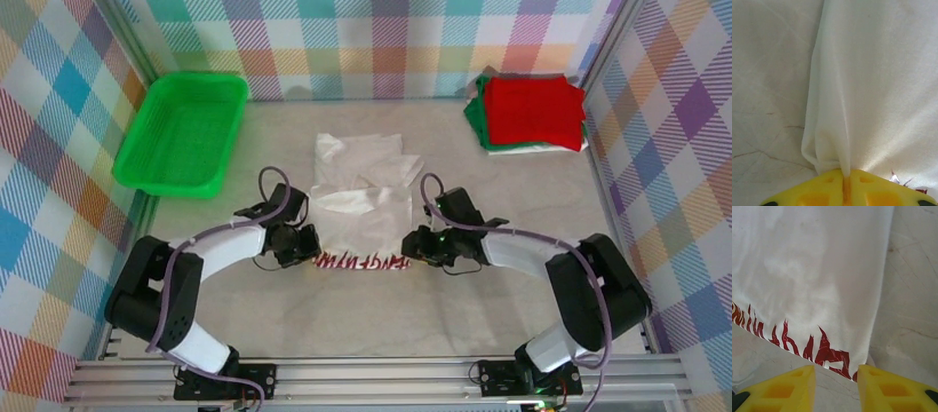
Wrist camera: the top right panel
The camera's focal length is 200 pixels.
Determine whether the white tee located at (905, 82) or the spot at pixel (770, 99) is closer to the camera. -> spot at pixel (770, 99)
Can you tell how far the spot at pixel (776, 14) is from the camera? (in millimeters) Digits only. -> 76
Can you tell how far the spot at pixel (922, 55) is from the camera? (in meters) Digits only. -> 0.105
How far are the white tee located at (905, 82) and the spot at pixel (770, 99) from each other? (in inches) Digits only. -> 2.6
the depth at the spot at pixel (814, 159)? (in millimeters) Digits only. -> 96
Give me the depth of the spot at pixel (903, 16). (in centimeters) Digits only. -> 9.4
